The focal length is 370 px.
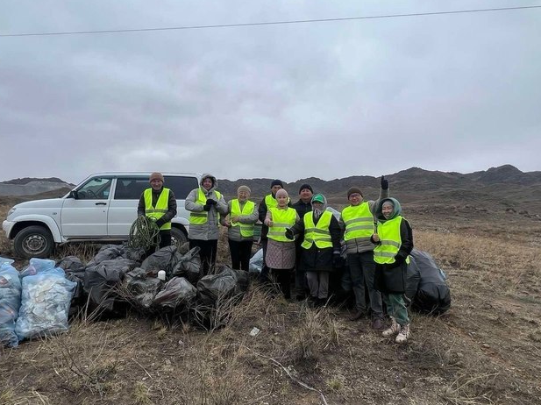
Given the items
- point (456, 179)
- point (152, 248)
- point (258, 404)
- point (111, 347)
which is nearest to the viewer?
point (258, 404)

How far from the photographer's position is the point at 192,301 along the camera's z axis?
13.3 feet

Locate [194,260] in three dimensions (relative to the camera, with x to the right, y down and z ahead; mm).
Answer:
(-972, 742, 4717)

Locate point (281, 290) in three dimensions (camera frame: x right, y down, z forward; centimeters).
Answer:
(15, 119, 507)

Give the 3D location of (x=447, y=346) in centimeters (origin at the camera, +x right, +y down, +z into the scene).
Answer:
(179, 147, 387)

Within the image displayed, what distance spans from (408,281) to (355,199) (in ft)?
4.05

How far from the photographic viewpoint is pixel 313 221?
469cm

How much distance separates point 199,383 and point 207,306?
50.1 inches

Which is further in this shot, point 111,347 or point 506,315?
point 506,315

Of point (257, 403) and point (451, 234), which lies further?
point (451, 234)

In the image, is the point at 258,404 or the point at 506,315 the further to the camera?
the point at 506,315

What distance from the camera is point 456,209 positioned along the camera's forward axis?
2977 cm

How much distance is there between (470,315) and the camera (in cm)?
507

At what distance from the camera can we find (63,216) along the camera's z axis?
22.8ft

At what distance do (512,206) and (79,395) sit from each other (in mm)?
40263

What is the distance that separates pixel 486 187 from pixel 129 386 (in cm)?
6278

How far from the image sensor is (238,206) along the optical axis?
5289 mm

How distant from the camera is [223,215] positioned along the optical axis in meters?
5.37

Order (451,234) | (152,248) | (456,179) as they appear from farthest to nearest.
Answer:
(456,179) → (451,234) → (152,248)

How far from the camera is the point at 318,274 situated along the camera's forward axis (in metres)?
4.81

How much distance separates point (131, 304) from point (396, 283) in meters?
2.89

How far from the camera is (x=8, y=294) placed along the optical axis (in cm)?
368

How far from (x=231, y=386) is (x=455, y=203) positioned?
36.3 m
